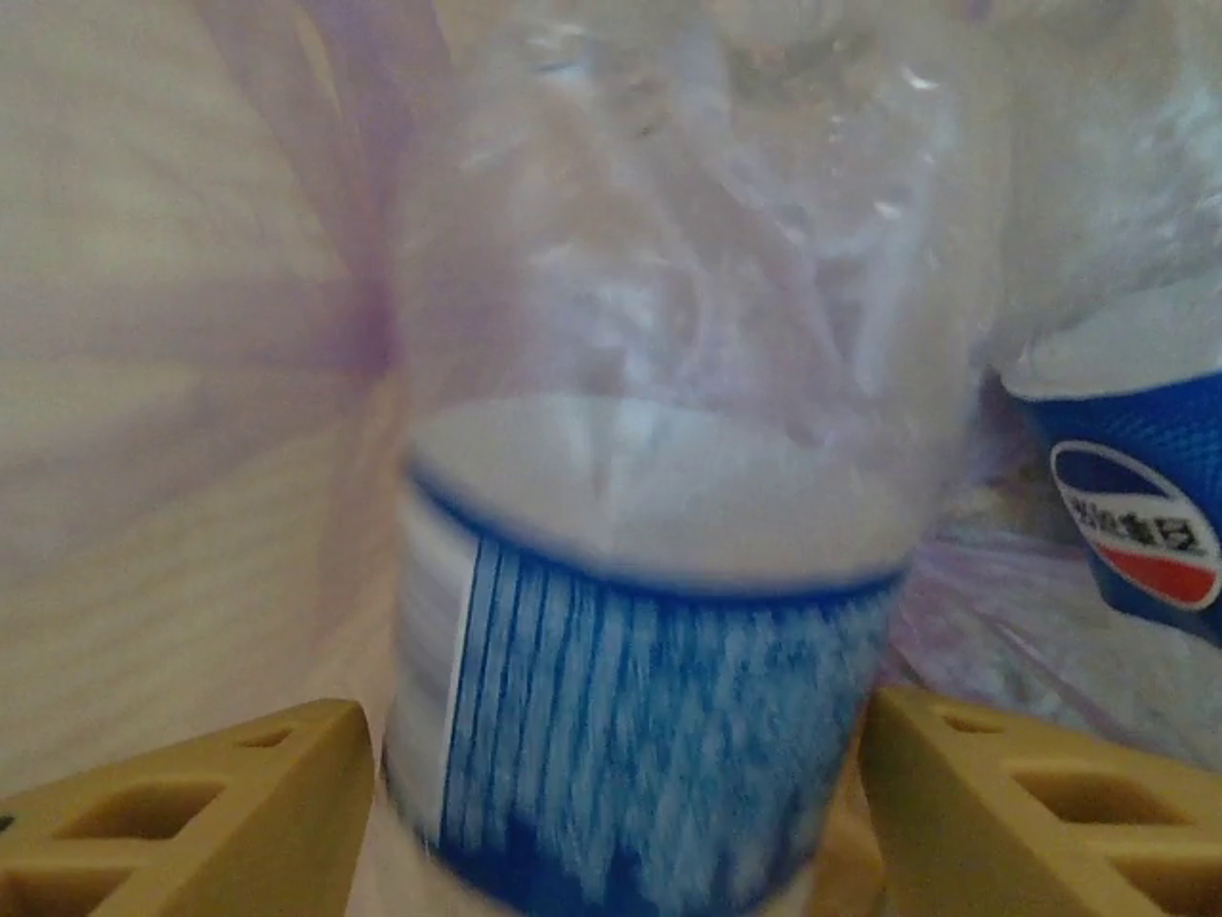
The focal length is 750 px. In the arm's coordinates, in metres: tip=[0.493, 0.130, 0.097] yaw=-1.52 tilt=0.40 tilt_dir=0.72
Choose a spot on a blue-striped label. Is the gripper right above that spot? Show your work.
Blue-striped label: pixel (650, 669)
Going straight down, the gripper lands at: (609, 725)
Offset right in the image ≈ 0.009 m
Offset up in the image ≈ 0.018 m
Image right, in the arm's axes = (cos(yaw), sin(yaw)) = (cos(-1.52), sin(-1.52)) = (0.051, -0.999)
Image up, in the arm's axes = (-sin(yaw), cos(yaw)) = (0.999, 0.051)
Move = offset right × image right + offset up × image up = 0.009 × (0.051, -0.999) + 0.018 × (0.999, 0.051) = (0.018, -0.008) m
New position = tip + move = (0.493, 0.130) + (0.018, -0.008) = (0.511, 0.122) m
Length of the move = √(0.018² + (-0.008)²) = 0.01970 m
Lined up (within 0.02 m)? 0.01970 < 0.02, so yes
